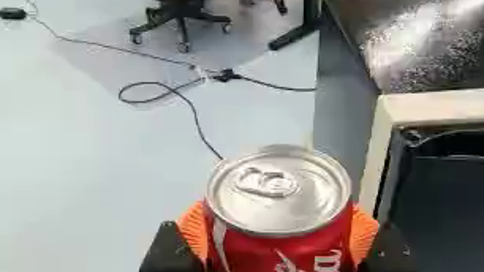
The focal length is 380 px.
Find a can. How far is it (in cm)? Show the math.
Position in the image: (276, 203)
Edges: (211, 271), (344, 271)
Span in the image = 344 - 211 = 133 px
Actual span ≈ 4.9 cm
Distance from the camera = focal length × actual span / span in the image = 380 × 4.9 / 133 = 14.0 cm
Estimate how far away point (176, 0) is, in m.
2.444
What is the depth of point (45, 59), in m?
2.154
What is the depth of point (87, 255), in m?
1.145
